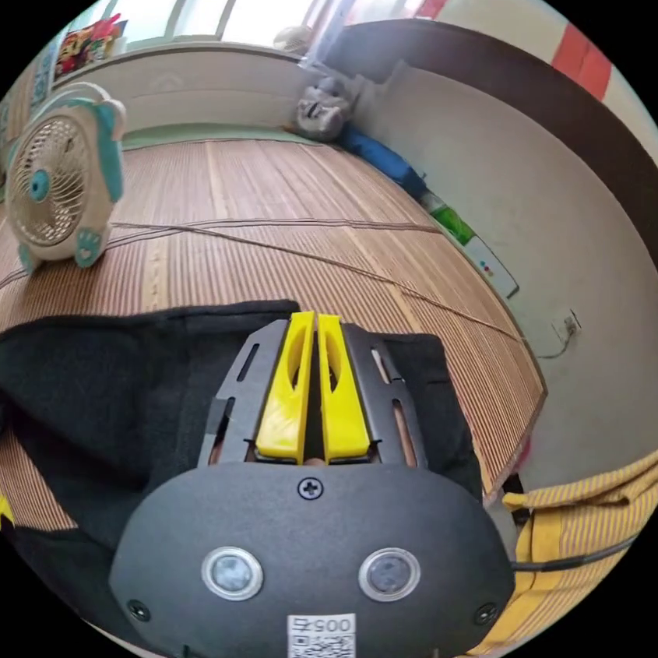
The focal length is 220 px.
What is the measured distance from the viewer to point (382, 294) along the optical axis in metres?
0.473

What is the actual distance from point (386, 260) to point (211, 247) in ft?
1.398

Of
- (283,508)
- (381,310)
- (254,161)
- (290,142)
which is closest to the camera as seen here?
(283,508)

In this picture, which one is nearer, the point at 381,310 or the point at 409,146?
the point at 381,310

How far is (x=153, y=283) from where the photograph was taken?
304 millimetres

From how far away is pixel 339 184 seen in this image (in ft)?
2.418

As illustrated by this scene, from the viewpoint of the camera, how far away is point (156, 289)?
302mm

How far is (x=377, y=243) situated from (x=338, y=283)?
238 millimetres

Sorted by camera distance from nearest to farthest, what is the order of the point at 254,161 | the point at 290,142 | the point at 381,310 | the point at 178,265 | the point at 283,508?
the point at 283,508, the point at 178,265, the point at 381,310, the point at 254,161, the point at 290,142

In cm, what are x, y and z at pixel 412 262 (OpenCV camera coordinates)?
(24.5, -19.1, 59.8)

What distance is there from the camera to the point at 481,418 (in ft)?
1.329

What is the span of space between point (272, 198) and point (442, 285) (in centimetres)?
55.4

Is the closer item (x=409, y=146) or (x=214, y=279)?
(x=214, y=279)

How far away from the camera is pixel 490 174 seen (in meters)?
0.756

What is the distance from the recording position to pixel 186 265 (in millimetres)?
346

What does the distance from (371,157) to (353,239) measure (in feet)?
2.984

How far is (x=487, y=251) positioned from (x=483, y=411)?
89.0 cm

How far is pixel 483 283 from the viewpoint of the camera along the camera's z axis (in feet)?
2.381

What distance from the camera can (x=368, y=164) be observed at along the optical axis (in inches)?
40.47

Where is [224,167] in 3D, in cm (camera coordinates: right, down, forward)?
(-36.1, -56.6, 58.6)

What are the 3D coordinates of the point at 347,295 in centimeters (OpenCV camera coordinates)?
(3.8, -6.7, 43.4)

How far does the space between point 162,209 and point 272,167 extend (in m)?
0.455

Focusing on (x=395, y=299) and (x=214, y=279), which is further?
(x=395, y=299)
